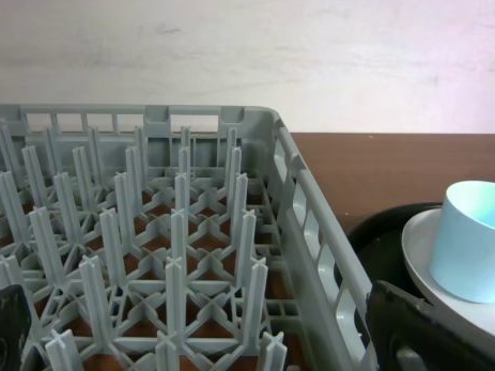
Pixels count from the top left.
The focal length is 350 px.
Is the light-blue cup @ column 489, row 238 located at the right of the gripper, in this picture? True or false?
true

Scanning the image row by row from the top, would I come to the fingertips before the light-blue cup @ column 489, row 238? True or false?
False.

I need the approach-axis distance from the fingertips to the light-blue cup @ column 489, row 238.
Approximately 15.0 centimeters.

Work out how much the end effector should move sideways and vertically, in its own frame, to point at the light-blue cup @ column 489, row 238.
Right 22.5 centimeters; down 8.7 centimeters.

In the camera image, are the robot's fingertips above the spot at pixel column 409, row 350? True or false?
True.

